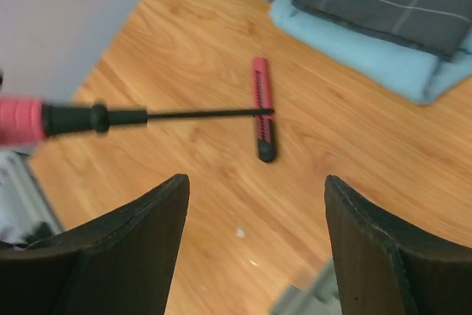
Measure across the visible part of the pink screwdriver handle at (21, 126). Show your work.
Physical span ≈ 1.9 cm
Edges: (21, 98), (21, 144)
Span in pixels = 144 - 98 = 46 px
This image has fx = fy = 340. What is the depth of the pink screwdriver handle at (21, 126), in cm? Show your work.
Depth = focal length * physical span / span in pixels = 340 * 1.9 / 46 = 14.0 cm
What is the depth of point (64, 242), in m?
0.075
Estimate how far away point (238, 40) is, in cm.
52.4
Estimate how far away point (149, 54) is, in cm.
60.9
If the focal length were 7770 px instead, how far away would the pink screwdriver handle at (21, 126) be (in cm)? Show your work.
Depth = focal length * physical span / span in pixels = 7770 * 1.9 / 46 = 320.9 cm
